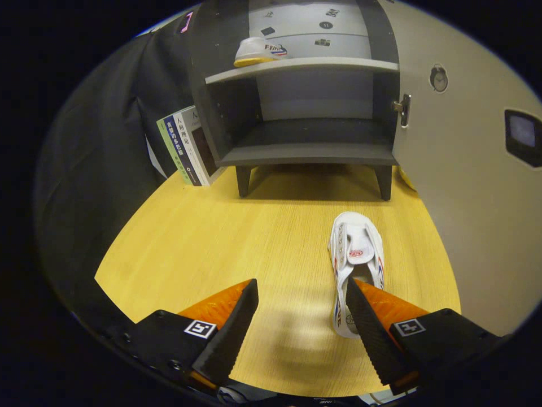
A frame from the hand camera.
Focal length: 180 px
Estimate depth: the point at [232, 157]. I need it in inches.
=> approximately 14.1 inches
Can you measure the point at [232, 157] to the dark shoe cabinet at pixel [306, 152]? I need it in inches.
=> approximately 5.8 inches
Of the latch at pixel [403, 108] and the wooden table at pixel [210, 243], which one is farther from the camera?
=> the wooden table
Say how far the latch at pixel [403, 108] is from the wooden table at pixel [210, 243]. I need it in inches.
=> approximately 17.4 inches
